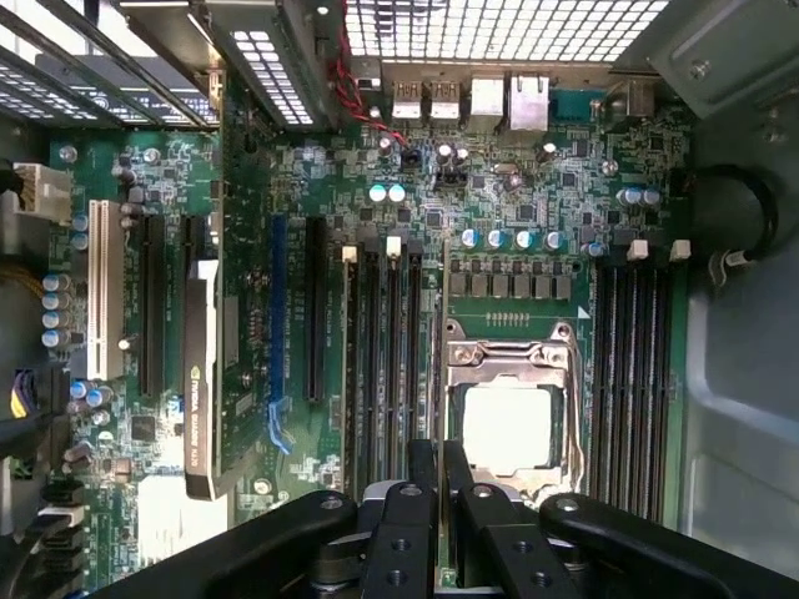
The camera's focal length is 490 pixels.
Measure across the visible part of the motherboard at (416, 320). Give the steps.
Physical size ~ 31.9 cm
Edges: (51, 350), (685, 299)
Size in pixels = sqrt((685 - 51)**2 + (350 - 299)**2) = 636 px
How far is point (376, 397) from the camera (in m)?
0.243
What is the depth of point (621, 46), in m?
0.191
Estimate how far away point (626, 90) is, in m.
0.221
